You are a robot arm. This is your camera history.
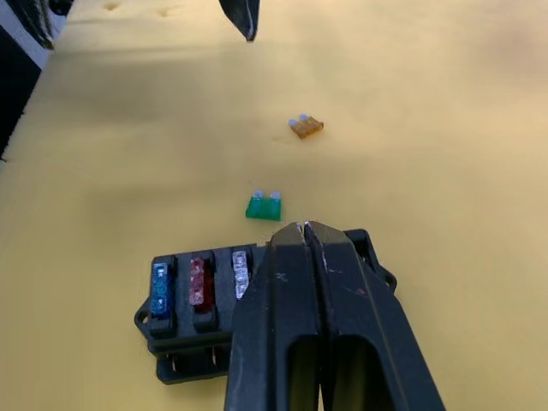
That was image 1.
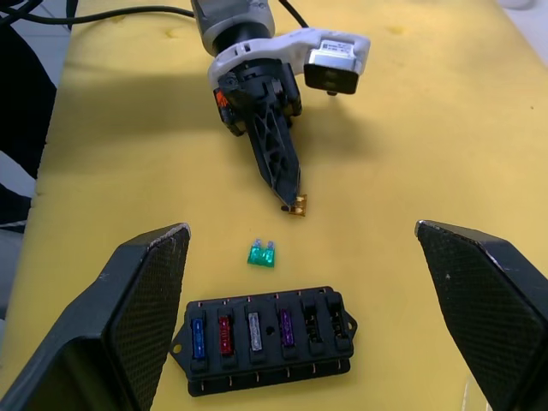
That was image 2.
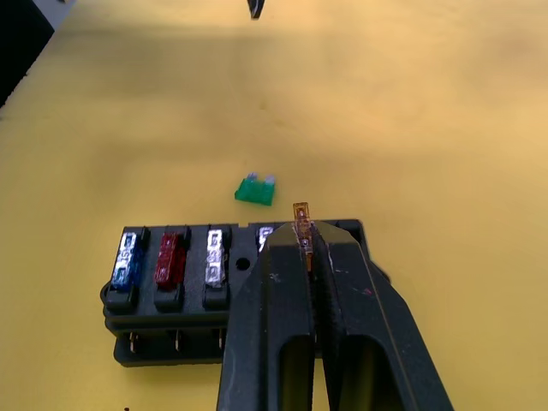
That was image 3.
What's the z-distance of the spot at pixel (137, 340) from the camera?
4.6 inches
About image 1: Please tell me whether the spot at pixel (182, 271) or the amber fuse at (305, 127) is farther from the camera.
the amber fuse at (305, 127)
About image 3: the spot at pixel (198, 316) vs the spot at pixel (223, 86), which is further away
the spot at pixel (223, 86)
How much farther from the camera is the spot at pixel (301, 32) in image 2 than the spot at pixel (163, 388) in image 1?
4.4 inches
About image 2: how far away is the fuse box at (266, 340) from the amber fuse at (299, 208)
4.0 inches
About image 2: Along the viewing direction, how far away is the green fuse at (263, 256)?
9.0 inches
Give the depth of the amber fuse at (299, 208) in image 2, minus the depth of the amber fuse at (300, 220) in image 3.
5.7 inches
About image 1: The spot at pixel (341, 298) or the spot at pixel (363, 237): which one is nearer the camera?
the spot at pixel (341, 298)
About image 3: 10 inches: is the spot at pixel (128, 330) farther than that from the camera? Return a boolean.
false
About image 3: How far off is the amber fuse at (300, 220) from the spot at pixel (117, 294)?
2.5 inches
